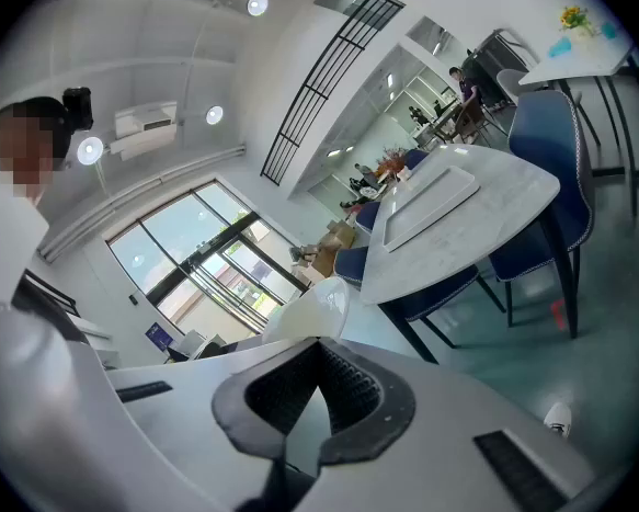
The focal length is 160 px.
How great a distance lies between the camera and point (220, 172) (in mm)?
4344

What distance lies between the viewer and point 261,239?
4.425 metres

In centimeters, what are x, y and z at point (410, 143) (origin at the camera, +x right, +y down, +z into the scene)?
(330.8, -411.0, 490.7)

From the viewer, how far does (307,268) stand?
3921 millimetres

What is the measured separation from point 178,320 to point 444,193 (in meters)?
4.111

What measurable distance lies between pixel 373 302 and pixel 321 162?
5.761m

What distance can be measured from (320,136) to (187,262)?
4472 millimetres

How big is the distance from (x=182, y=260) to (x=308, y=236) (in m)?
3.410

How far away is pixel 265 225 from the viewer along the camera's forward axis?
4.697 m

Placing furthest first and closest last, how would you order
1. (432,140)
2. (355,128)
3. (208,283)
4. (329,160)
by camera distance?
(329,160)
(355,128)
(432,140)
(208,283)

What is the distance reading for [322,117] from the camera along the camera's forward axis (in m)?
3.463

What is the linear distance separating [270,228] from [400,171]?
4.225m

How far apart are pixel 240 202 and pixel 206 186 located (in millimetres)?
1171

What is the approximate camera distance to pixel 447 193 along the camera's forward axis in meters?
0.466

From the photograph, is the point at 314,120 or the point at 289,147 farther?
the point at 289,147

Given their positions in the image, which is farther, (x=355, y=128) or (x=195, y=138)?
(x=355, y=128)

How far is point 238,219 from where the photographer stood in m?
4.342

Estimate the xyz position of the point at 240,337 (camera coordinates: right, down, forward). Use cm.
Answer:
(-165.8, 170.6, 308.3)

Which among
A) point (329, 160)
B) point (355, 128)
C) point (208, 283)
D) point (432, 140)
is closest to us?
point (208, 283)

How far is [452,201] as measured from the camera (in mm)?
397

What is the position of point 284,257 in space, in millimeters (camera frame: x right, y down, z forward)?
(-976, 29, 4545)

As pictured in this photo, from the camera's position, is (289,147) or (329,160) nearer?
(289,147)

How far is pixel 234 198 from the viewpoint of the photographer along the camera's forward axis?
14.906 ft
